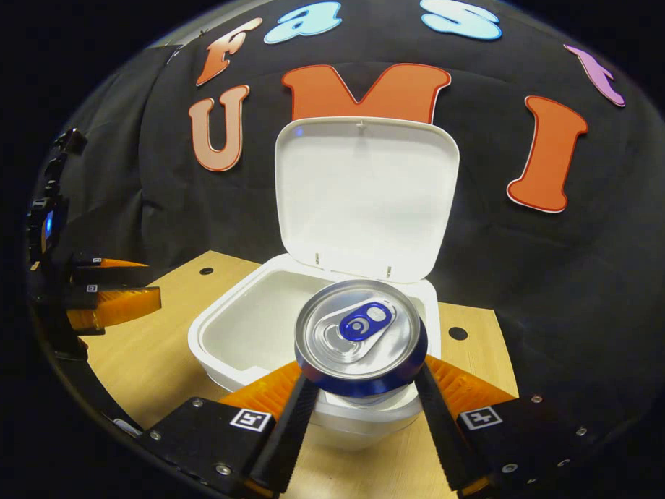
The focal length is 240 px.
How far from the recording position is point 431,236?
21.0cm

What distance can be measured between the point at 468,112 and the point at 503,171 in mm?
142

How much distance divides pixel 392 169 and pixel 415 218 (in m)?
0.06

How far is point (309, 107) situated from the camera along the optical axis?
401 millimetres

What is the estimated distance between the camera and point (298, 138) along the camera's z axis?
8.34 inches

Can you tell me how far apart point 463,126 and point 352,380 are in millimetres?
449

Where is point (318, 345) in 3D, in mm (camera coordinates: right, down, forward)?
(-7, 49, 97)

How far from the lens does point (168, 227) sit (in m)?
0.72

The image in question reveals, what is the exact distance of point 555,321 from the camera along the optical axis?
14.52 inches

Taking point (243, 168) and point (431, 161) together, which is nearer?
point (431, 161)

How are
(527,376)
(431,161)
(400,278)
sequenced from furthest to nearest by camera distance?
(527,376)
(400,278)
(431,161)

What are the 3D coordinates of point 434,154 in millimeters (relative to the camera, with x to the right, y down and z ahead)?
(85, -95, 171)

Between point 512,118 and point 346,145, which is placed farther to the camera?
point 512,118

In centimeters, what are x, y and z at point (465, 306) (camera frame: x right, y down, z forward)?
(38.3, 18.8, 57.1)

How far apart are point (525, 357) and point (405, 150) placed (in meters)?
0.74

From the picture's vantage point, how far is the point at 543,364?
38.0 centimetres

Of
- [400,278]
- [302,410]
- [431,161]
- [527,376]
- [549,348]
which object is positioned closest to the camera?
[302,410]

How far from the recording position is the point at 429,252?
218mm

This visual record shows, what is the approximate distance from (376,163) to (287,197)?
11.0 centimetres

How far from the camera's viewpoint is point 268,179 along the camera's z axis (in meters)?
0.55

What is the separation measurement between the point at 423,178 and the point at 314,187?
110mm

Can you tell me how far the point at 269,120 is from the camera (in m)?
0.45

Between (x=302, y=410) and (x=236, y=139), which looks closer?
(x=302, y=410)
